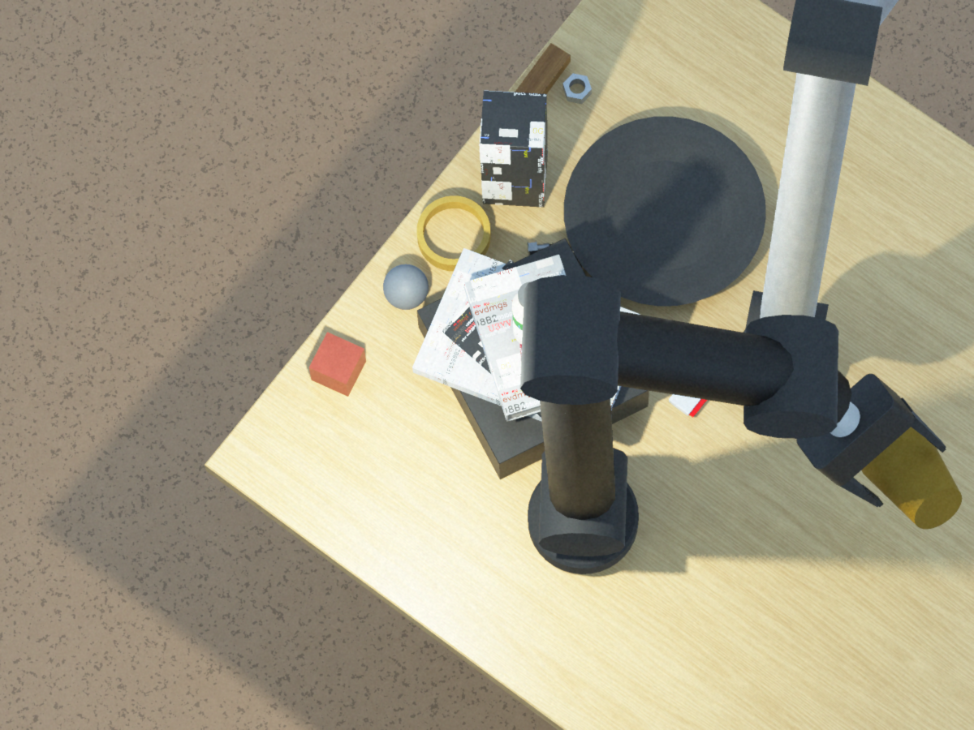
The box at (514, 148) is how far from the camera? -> 5.16 metres
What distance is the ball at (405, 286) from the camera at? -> 5.26 metres
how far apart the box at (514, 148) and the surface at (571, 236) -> 0.20 metres
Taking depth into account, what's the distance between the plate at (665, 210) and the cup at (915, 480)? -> 0.58 metres
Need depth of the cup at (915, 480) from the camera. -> 4.94 metres
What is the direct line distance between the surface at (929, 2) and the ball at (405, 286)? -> 1.34 metres
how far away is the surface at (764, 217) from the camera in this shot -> 5.31 metres
